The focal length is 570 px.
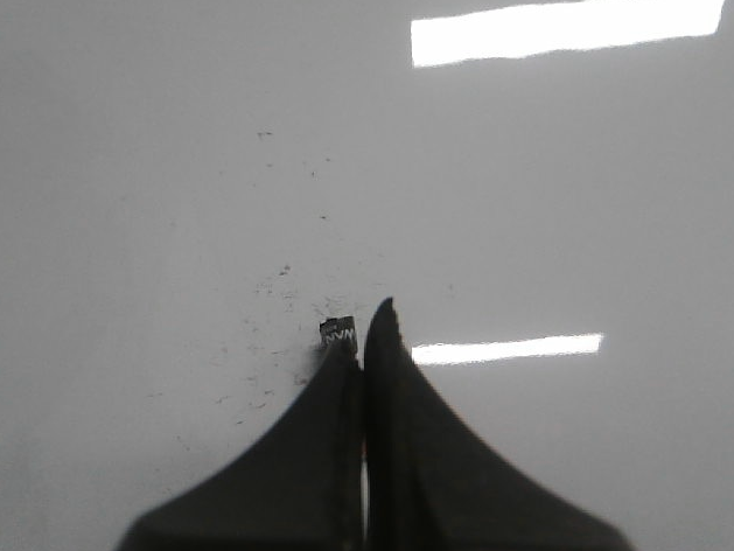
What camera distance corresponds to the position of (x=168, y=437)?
333 millimetres

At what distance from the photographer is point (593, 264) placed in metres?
0.348

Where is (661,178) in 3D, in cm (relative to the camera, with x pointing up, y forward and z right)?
(6.1, 35.7, 18.3)

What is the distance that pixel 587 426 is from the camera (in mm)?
332

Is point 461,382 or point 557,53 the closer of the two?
point 461,382

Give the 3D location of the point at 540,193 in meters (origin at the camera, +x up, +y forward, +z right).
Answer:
(0.052, 0.356, 0.109)

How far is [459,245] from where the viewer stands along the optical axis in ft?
1.153

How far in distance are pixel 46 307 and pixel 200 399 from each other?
0.362 feet

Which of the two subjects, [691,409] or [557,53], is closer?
[691,409]

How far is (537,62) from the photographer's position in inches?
14.58

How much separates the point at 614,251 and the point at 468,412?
132mm

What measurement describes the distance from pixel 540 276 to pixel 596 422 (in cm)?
8.8

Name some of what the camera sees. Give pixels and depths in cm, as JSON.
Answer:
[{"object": "bare board", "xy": [170, 169], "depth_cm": 36.2}]

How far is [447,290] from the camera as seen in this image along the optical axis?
346mm

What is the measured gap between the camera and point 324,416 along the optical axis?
90 mm

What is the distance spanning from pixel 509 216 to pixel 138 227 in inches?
9.07

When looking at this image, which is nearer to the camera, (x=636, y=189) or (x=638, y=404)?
(x=638, y=404)

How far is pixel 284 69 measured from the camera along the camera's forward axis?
37.2 cm
